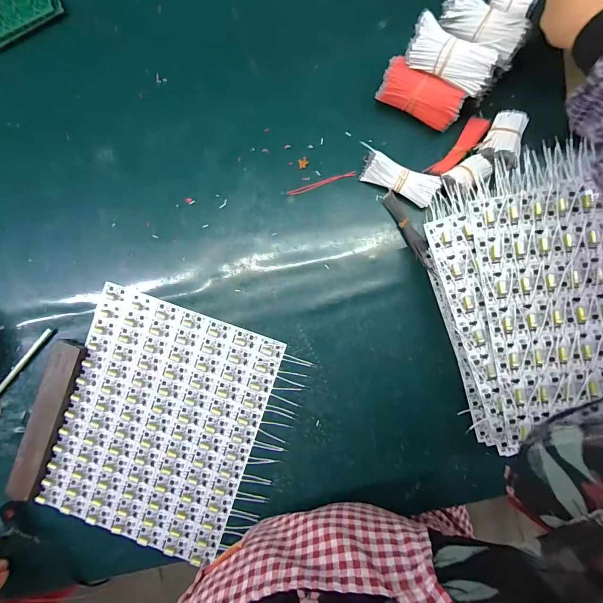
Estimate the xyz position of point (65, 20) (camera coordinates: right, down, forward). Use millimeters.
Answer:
(-302, -361, 430)

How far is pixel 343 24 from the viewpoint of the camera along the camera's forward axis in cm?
41.5

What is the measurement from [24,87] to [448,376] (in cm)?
64.7

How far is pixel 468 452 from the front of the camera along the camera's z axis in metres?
0.393

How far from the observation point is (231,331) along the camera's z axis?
1.371 feet

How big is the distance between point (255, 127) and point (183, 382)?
1.095ft

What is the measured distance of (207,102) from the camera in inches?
16.80

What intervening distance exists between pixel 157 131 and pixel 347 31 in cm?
26.8

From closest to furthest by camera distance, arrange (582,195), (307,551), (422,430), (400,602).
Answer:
(400,602) → (307,551) → (582,195) → (422,430)

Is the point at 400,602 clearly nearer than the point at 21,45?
Yes

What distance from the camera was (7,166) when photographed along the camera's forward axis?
1.442 feet

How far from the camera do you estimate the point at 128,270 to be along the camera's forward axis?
0.423 metres

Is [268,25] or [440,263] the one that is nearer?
[440,263]

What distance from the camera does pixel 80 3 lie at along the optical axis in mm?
426

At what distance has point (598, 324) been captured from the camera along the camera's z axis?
0.317m

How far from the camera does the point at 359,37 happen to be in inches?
16.33

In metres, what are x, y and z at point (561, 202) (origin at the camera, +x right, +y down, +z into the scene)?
(0.249, -0.095, 0.322)

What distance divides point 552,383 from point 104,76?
61.8 centimetres

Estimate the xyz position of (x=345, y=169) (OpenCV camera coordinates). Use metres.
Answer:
(0.054, -0.162, 0.413)

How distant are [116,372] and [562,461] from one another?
17.84 inches

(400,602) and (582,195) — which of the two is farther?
(582,195)

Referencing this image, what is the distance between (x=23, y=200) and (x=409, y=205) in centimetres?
49.6

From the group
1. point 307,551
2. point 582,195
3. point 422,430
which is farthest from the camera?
point 422,430
